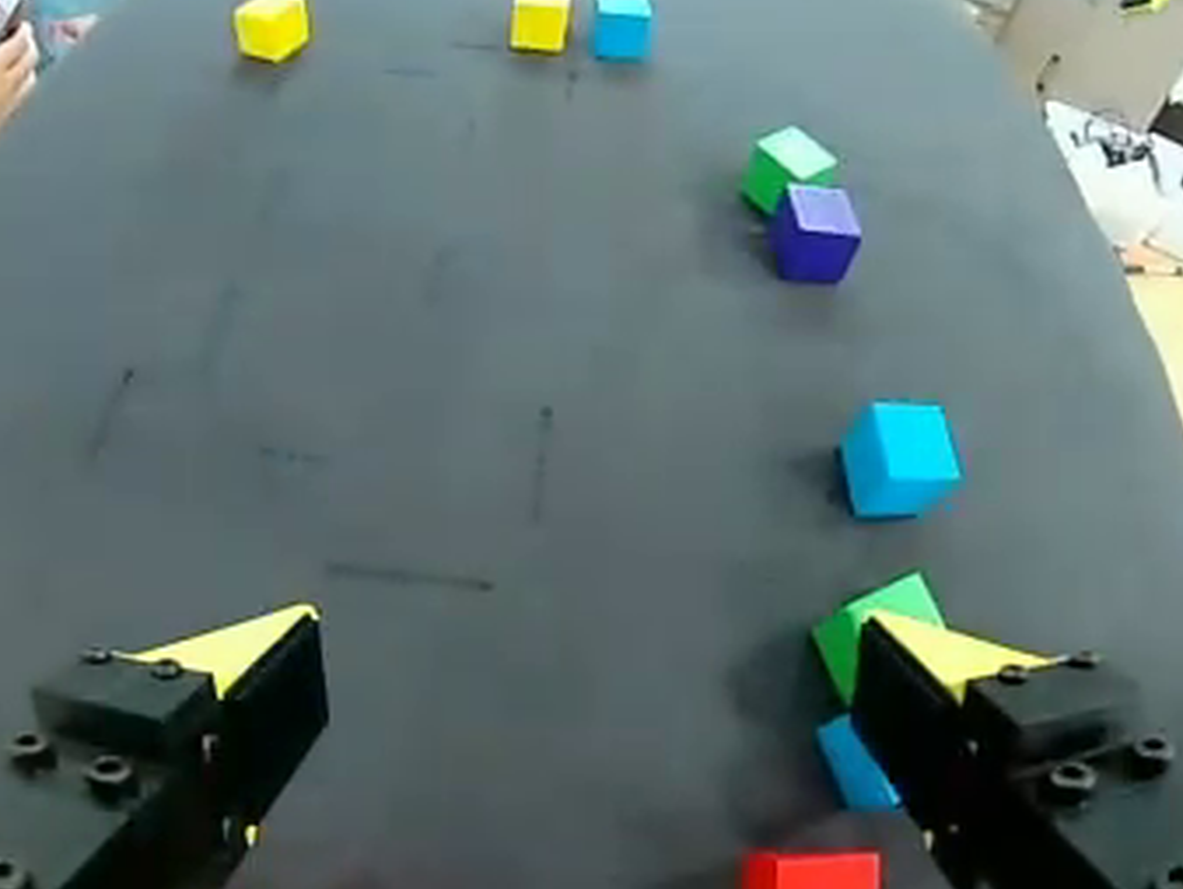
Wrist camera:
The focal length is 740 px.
**From the viewpoint of someone standing in front of the camera but facing away from the lens, on which side, left or right, does the green cube at (789, 159) sit relative to the yellow cube at (267, 22)?**
Right.

**To focus on the blue cube at (897, 456) instead of the yellow cube at (267, 22), should a photographer set the lens farther or nearer?**
Nearer.

**If you cut the picture in two and binned the half without the blue cube at (897, 456), which half, left or right, did you bin?**
Left.

**If the arm must approach the yellow cube at (267, 22) from the side without crossing over the purple cube at (813, 222) in the image, should it come from the left or right?**
Left.

**Which half of the photo should I crop off to remove the purple cube at (813, 222), left or right?**
Right.

